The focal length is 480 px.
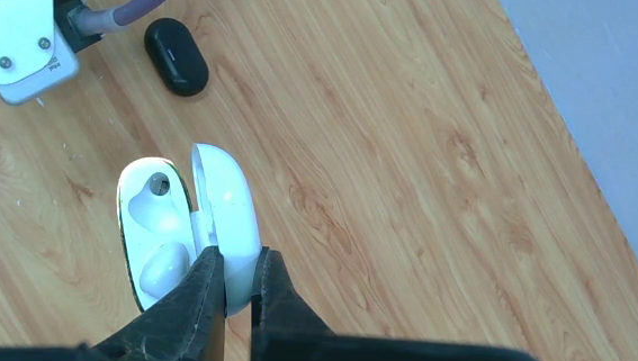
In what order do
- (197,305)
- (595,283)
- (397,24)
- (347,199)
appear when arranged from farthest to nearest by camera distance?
1. (595,283)
2. (397,24)
3. (347,199)
4. (197,305)

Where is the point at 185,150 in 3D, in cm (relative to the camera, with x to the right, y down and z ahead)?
(-11.1, -2.5, 39.2)

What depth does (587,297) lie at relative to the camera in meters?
0.573

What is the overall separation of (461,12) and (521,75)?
0.330 feet

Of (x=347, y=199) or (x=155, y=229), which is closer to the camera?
(x=155, y=229)

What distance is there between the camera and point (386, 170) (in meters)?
0.480

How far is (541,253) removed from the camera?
21.78 inches

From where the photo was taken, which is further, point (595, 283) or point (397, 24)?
point (595, 283)

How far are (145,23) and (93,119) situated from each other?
96 millimetres

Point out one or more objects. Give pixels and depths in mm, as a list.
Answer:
- charging case (144,231): 146 mm

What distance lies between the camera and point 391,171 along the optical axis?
48.3 cm

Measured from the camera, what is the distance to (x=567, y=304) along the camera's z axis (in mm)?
558

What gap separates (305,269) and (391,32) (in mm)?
259

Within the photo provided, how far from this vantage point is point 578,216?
588 millimetres

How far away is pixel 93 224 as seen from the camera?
34.8 centimetres

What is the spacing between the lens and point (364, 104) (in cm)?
48.2

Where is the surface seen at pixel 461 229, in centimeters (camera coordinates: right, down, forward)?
(14.2, 5.1, 50.9)

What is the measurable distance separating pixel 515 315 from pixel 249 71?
36.6cm
